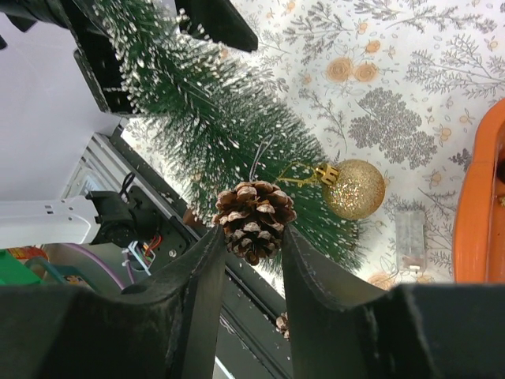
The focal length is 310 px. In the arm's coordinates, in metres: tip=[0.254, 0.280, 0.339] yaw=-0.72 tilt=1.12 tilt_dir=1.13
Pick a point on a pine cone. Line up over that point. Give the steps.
Pine cone: at (256, 211)
Spot straight below the gripper: (251, 233)
Gap right in the picture ≈ 0.008 m
Gap up in the picture ≈ 0.009 m
Picture right, in the arm's axes = (cos(yaw), sin(yaw)) = (cos(-0.72), sin(-0.72)) = (0.752, -0.659)
Picture up, in the arm's axes = (-sin(yaw), cos(yaw)) = (0.659, 0.752)
Move = gap right × picture right + gap up × picture up = 0.008 × (0.752, -0.659) + 0.009 × (0.659, 0.752) = (0.012, 0.001) m
Goal = tip + move = (0.254, 0.280) + (0.012, 0.001) = (0.266, 0.281) m
Length of the move = √(0.012² + 0.001²) = 0.012 m
Lined up before moving (within 0.02 m)? 0.012 < 0.02, so yes
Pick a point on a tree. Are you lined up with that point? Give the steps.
Tree: at (209, 108)
Spot straight below the gripper: (251, 233)
Gap right in the picture ≈ -0.017 m
Gap up in the picture ≈ 0.062 m
Picture right, in the arm's axes = (cos(yaw), sin(yaw)) = (cos(-0.72), sin(-0.72)) = (0.752, -0.659)
Picture up, in the arm's axes = (-sin(yaw), cos(yaw)) = (0.659, 0.752)
Move = gap right × picture right + gap up × picture up = -0.017 × (0.752, -0.659) + 0.062 × (0.659, 0.752) = (0.028, 0.058) m
Goal = tip + move = (0.254, 0.280) + (0.028, 0.058) = (0.282, 0.338) m
Length of the move = √(0.028² + 0.058²) = 0.064 m
Lined up (within 0.02 m)? 0.064 ≥ 0.02, so no
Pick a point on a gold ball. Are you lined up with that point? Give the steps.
Gold ball: at (355, 197)
Spot straight below the gripper: (251, 233)
Gap right in the picture ≈ 0.038 m
Gap up in the picture ≈ 0.022 m
Picture right, in the arm's axes = (cos(yaw), sin(yaw)) = (cos(-0.72), sin(-0.72)) = (0.752, -0.659)
Picture up, in the arm's axes = (-sin(yaw), cos(yaw)) = (0.659, 0.752)
Move = gap right × picture right + gap up × picture up = 0.038 × (0.752, -0.659) + 0.022 × (0.659, 0.752) = (0.043, -0.008) m
Goal = tip + move = (0.254, 0.280) + (0.043, -0.008) = (0.297, 0.272) m
Length of the move = √(0.043² + (-0.008)²) = 0.044 m
Lined up (within 0.02 m)? 0.044 ≥ 0.02, so no
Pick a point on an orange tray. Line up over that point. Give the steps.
Orange tray: at (479, 224)
Spot straight below the gripper: (251, 233)
Gap right in the picture ≈ 0.115 m
Gap up in the picture ≈ 0.013 m
Picture right, in the arm's axes = (cos(yaw), sin(yaw)) = (cos(-0.72), sin(-0.72)) = (0.752, -0.659)
Picture up, in the arm's axes = (-sin(yaw), cos(yaw)) = (0.659, 0.752)
Move = gap right × picture right + gap up × picture up = 0.115 × (0.752, -0.659) + 0.013 × (0.659, 0.752) = (0.095, -0.066) m
Goal = tip + move = (0.254, 0.280) + (0.095, -0.066) = (0.349, 0.214) m
Length of the move = √(0.095² + (-0.066)²) = 0.116 m
Lined up before moving (within 0.02 m)? 0.116 ≥ 0.02, so no
